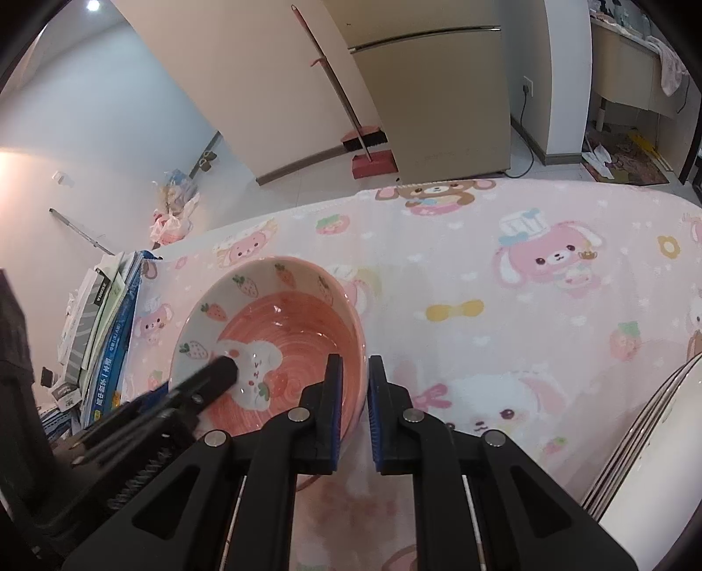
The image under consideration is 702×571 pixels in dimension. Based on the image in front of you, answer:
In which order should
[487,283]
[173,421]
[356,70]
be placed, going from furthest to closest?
[356,70] → [487,283] → [173,421]

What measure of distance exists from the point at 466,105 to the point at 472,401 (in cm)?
102.4

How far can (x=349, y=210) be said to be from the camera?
21.9 cm

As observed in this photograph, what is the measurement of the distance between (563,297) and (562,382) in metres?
0.052

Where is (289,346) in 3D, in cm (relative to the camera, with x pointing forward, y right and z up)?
(17.0, -3.9, -3.5)

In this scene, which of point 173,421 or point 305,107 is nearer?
point 173,421

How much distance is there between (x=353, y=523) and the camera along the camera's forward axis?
4.46 inches

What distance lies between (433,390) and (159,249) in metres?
0.419

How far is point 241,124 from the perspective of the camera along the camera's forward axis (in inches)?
48.70

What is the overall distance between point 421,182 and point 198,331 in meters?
1.173

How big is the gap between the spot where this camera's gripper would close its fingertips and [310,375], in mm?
41

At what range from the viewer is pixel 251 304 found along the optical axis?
0.162 meters

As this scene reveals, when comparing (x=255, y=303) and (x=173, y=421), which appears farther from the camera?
(x=255, y=303)

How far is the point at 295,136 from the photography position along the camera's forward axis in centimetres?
132.3

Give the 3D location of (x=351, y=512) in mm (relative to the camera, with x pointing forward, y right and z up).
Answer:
(117, 1, -126)

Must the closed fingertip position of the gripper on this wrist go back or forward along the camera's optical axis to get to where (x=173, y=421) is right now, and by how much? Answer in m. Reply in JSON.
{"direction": "back", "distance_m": 0.049}

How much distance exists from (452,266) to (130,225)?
252.0 centimetres

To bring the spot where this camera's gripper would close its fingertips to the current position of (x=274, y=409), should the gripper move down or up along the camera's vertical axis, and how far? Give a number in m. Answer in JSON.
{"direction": "down", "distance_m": 0.037}

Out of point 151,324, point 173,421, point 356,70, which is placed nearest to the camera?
point 173,421

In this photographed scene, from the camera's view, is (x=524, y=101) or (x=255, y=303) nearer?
(x=255, y=303)

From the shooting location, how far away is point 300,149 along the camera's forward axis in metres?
1.408

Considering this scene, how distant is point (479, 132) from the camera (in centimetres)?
83.8

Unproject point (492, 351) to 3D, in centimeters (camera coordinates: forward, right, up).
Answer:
(13.3, 8.0, -3.2)

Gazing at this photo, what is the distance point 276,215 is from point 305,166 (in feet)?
4.897

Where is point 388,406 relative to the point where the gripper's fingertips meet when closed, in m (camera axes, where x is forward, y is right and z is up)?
(-0.046, 0.012, -0.001)

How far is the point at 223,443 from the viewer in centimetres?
6.3

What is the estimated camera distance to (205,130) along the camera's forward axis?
257.4 cm
